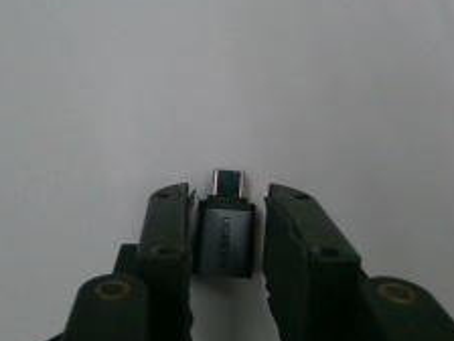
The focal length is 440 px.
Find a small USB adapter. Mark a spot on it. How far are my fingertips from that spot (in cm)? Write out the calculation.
Where the fingertips would meet: pixel (218, 212), depth ≈ 11.2 cm
Small USB adapter: pixel (228, 212), depth ≈ 8.8 cm
Forward = object depth - fingertip depth = 8.8 - 11.2 = -2.4 cm
Right of the fingertips ≈ 0.0 cm
Down from the fingertips ≈ -0.1 cm
Straight-line distance = √(forward² + right² + down²) = √((-2.4)² + 0.0² + (-0.1)²) = 2.4 cm
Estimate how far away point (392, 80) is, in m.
0.119
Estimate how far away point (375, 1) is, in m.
0.123
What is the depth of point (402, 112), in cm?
11.7
